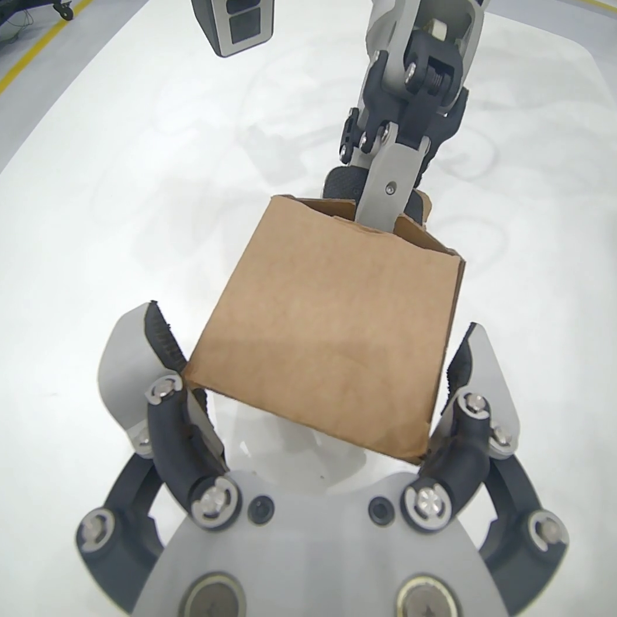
teleop here, will the carton located at (328,328) fit between the pads at 56 mm open? Yes or no? -> no
Find the distance between the carton located at (328,328) and the camera. No need to be exact. -> 92 mm
